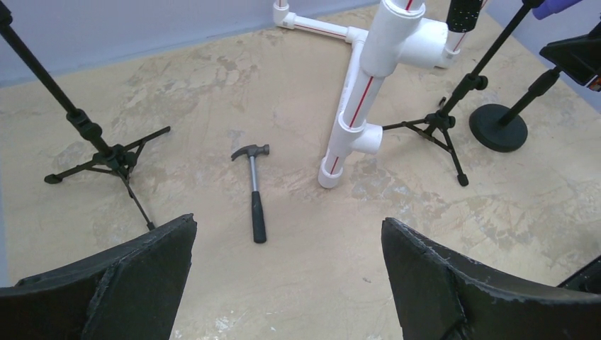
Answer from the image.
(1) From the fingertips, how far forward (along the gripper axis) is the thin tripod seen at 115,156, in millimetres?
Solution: 216
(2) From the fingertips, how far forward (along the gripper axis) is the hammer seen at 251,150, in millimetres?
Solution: 287
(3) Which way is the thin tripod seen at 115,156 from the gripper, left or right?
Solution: left
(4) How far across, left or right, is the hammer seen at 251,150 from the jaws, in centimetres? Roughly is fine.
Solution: 8 to the left
